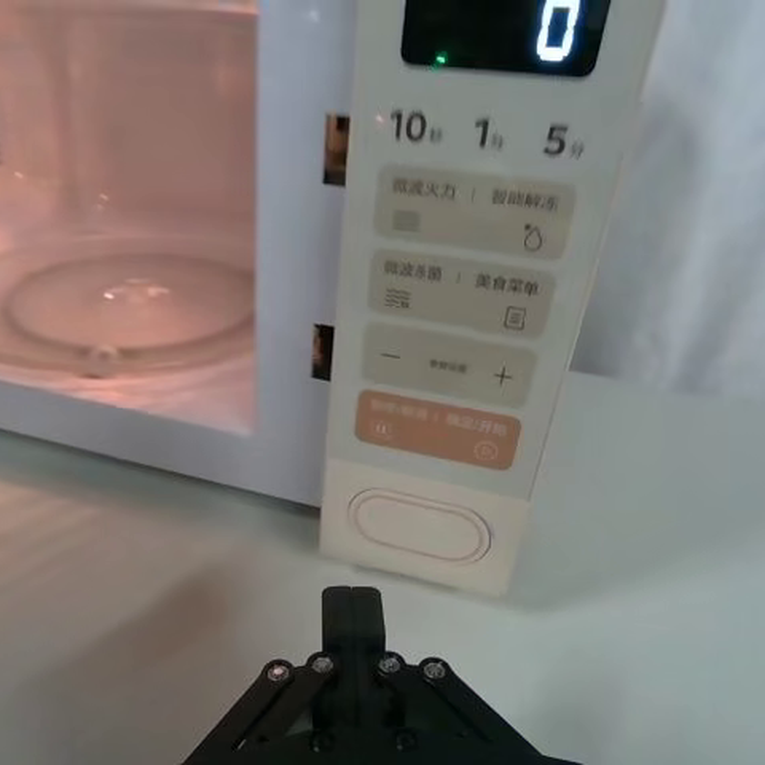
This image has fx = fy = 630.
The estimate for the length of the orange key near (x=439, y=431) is 58 mm.
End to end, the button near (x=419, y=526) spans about 58 mm.
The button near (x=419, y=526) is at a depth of 254 mm.
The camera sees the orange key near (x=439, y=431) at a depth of 231 mm.
